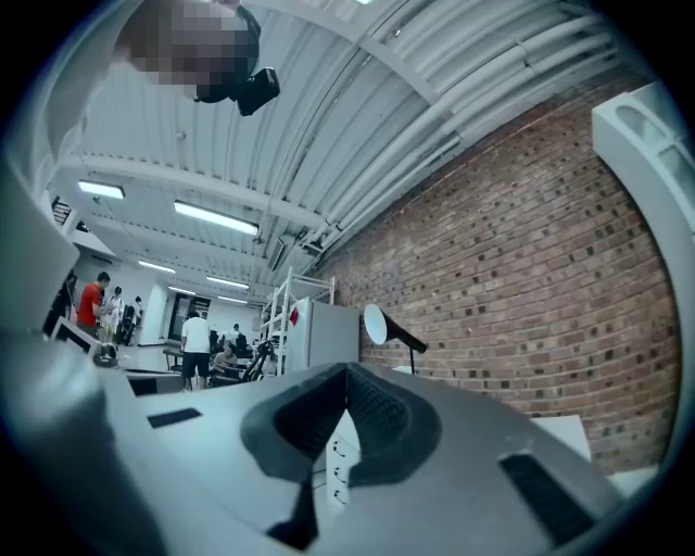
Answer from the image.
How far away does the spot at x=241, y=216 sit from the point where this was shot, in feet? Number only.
7.1
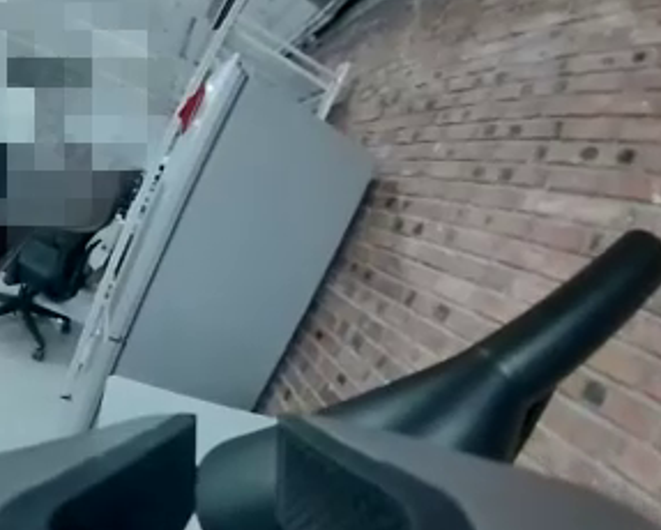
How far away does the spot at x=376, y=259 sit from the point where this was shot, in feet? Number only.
3.5
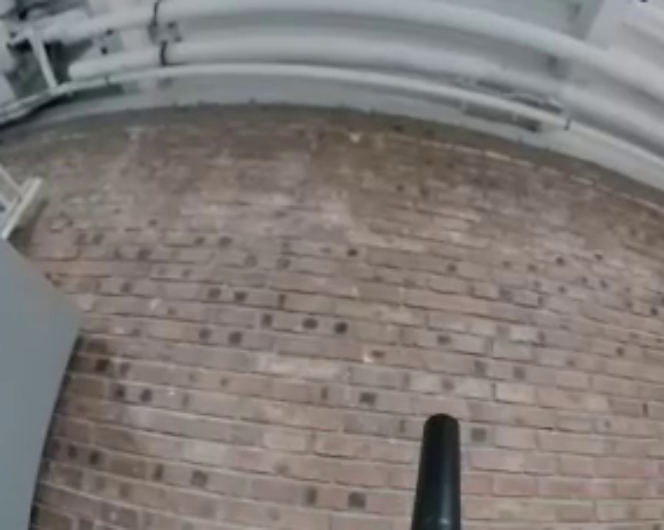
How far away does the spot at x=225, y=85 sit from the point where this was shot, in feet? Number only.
5.0
